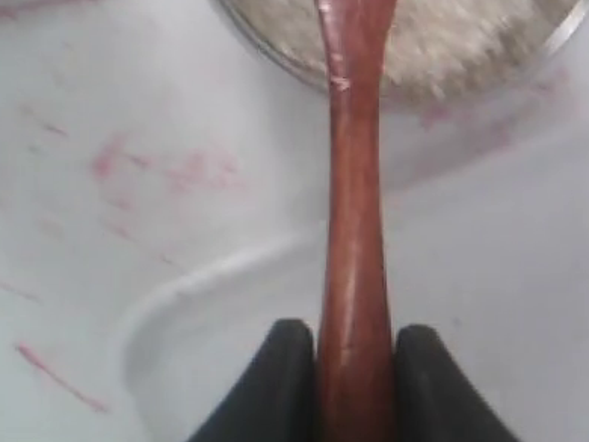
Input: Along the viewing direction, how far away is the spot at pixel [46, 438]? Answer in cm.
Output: Maybe 27.0 centimetres.
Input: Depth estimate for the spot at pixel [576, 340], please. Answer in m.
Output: Its depth is about 0.313 metres.
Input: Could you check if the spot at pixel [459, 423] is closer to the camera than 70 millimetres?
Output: no
